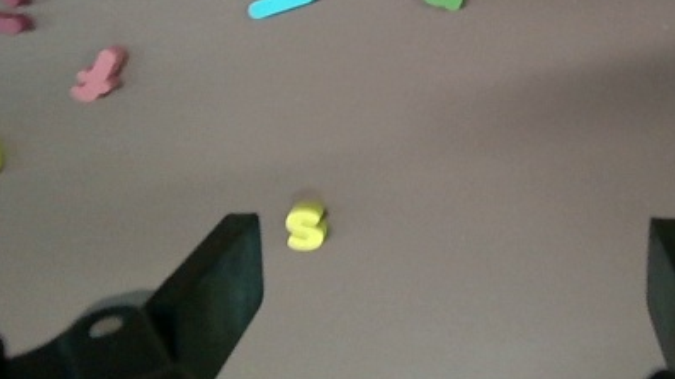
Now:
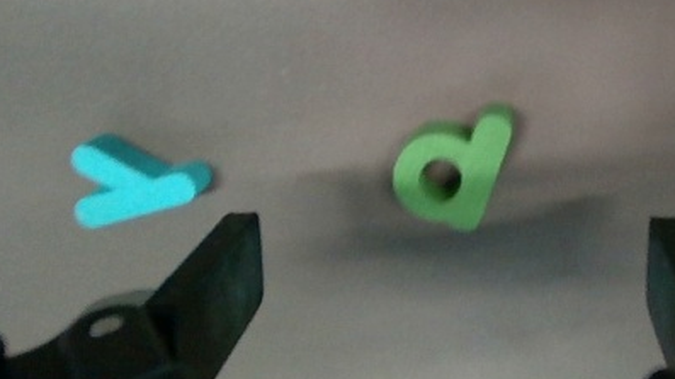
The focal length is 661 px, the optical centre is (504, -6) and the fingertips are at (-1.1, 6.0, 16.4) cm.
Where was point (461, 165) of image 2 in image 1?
out of view
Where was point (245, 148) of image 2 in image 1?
out of view
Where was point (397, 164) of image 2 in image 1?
out of view
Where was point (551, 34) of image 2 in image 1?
out of view
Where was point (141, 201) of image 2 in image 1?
[285, 2]
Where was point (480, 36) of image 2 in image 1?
out of view
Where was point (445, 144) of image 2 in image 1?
out of view
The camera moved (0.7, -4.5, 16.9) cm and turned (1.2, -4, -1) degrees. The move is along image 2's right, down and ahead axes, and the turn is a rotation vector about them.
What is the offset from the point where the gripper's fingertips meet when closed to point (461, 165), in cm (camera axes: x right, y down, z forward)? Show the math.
In image 1: out of view, so can't triangulate
Estimated depth ~ 15.9 cm
Right of the camera = (x - centre x) * depth / focal length = (461 - 504) * 15.9 / 661 = -1.0 cm
Down from the camera = (y - centre y) * depth / focal length = (165 - (-6)) * 15.9 / 661 = 4.1 cm
From the fingertips = (right, down, depth) - fingertips = (-1.0, 4.1, 15.9) - (-1.1, 6.0, 16.4) = (0.1, -1.9, -0.5) cm
Would closing now pinch that exact spot? no
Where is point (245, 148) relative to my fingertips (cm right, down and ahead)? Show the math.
In image 1: out of view, so can't triangulate
Estimated depth ~ 17.0 cm
Right of the camera = (x - centre x) * depth / focal length = (245 - 504) * 17.0 / 661 = -6.7 cm
Down from the camera = (y - centre y) * depth / focal length = (148 - (-6)) * 17.0 / 661 = 4.0 cm
From the fingertips = (right, down, depth) - fingertips = (-6.7, 4.0, 17.0) - (-1.1, 6.0, 16.4) = (-5.6, -2.0, 0.6) cm
Would closing now pinch that exact spot? no
